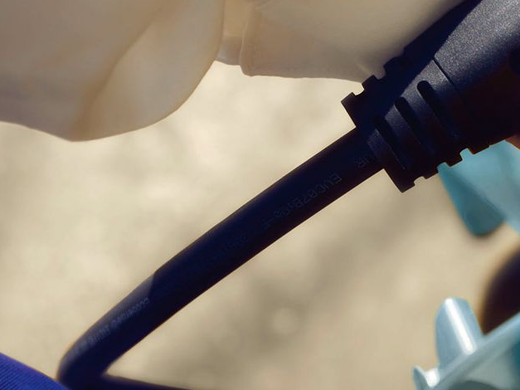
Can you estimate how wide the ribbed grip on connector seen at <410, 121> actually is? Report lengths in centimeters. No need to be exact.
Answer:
4 cm
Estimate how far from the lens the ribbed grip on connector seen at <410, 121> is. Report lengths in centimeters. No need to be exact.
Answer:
46 cm
